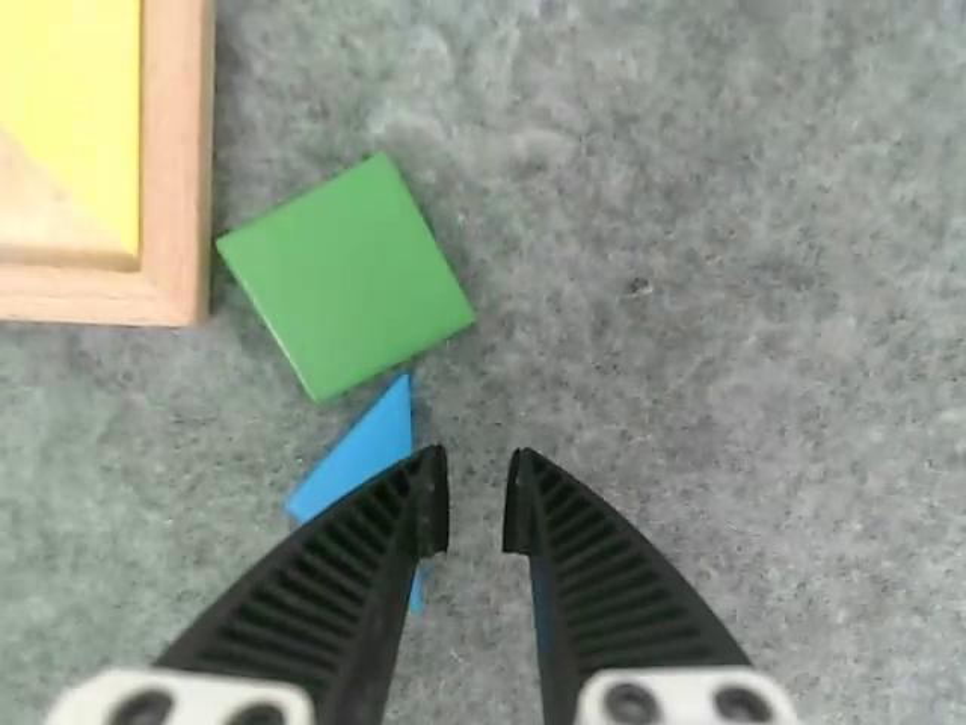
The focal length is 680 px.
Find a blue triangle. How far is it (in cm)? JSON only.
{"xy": [378, 444], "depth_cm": 13.1}
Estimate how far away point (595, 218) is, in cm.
14.0
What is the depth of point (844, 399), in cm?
15.1
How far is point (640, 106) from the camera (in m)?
0.14
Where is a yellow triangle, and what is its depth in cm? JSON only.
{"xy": [68, 53], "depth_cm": 11.7}
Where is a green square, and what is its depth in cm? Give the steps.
Location: (343, 271)
Endpoints: (301, 196), (392, 365)
Size in pixels = √((392 − 301)² + (365 − 196)²) = 192 px
True size ≈ 3.5 cm
Distance from the camera = focal length × true size ÷ size in pixels = 680 × 3.5 ÷ 192 = 12.4 cm
